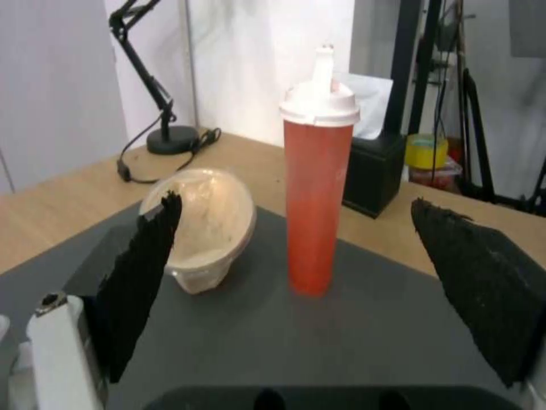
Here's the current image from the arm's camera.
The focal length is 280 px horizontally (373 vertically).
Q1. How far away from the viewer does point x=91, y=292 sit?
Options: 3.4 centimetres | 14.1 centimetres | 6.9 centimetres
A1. 6.9 centimetres

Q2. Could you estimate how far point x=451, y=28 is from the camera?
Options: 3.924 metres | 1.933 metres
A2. 1.933 metres

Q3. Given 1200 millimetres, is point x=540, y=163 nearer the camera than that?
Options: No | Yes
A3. No

